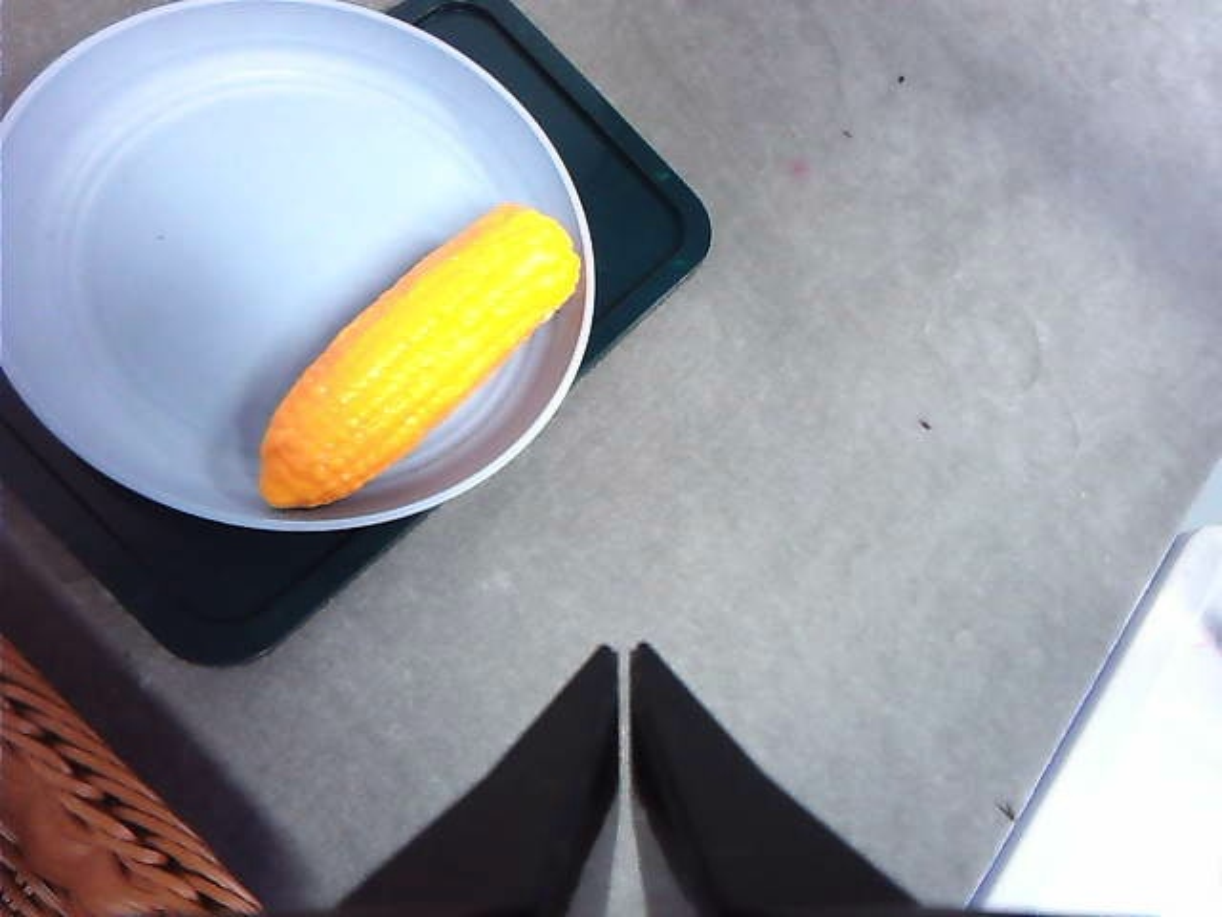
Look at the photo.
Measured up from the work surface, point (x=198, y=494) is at 1.0 inches.
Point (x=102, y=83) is 1.4 inches above the work surface.
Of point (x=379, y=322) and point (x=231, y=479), point (x=231, y=479) is lower.
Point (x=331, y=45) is 1.1 inches above the work surface.
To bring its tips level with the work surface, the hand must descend 7.8 inches.
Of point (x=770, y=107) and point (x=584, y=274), point (x=770, y=107) is lower.
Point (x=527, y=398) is 1.1 inches above the work surface.
